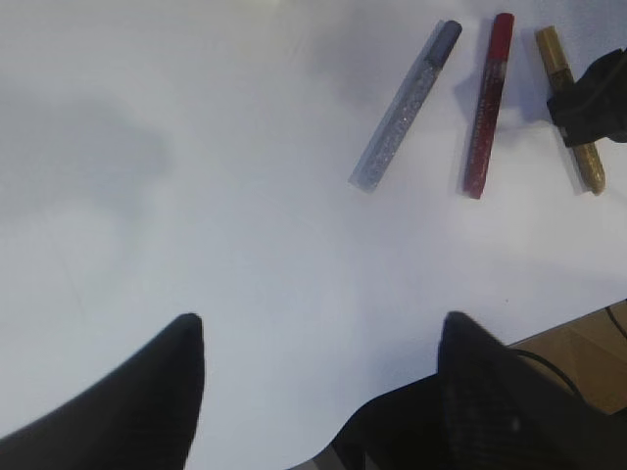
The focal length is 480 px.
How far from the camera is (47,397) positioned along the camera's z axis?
29.2cm

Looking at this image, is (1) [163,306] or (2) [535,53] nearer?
(1) [163,306]

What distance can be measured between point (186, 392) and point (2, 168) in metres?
0.241

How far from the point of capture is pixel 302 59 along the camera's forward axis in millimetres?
318

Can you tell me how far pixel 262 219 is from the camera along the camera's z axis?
31.7 cm

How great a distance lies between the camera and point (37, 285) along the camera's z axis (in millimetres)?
288

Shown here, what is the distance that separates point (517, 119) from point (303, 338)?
22.3 centimetres

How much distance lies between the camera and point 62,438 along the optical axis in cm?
6.9

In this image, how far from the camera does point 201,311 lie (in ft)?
1.020

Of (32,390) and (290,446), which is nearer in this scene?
(32,390)

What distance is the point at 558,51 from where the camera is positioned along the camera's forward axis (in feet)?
1.148

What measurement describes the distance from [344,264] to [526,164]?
0.158 m

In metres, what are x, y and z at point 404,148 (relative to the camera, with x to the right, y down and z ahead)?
(0.063, -0.050, 0.339)

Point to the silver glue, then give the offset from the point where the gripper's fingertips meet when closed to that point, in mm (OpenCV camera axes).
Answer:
[408,103], offset (62, -110, 208)

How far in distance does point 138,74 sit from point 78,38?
0.038 metres

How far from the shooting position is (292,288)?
32.4 centimetres

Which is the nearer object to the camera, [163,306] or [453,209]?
[163,306]

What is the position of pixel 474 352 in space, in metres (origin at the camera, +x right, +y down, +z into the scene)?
(0.032, 0.027, 0.097)
